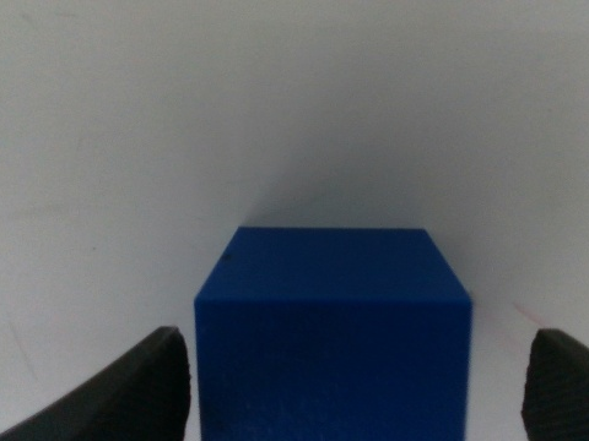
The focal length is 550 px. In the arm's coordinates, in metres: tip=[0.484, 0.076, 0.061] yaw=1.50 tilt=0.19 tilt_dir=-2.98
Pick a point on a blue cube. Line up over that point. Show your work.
Blue cube: at (331, 330)
Spot straight below the gripper: (360, 367)
Error right in the image ≈ -0.006 m
Error up in the image ≈ 0.012 m
Image right, in the arm's axes = (cos(yaw), sin(yaw)) = (cos(1.50), sin(1.50)) = (0.071, 0.997)
Image up, in the arm's axes = (-sin(yaw), cos(yaw)) = (-0.997, 0.071)
Move = error right · image right + error up · image up = -0.006 · (0.071, 0.997) + 0.012 · (-0.997, 0.071) = (-0.012, -0.005) m
Target = tip + move = (0.484, 0.076) + (-0.012, -0.005) = (0.472, 0.071) m
Length of the move = √((-0.012)² + (-0.005)²) = 0.013 m
Already lined up (within 0.02 m)? 0.013 < 0.02, so yes
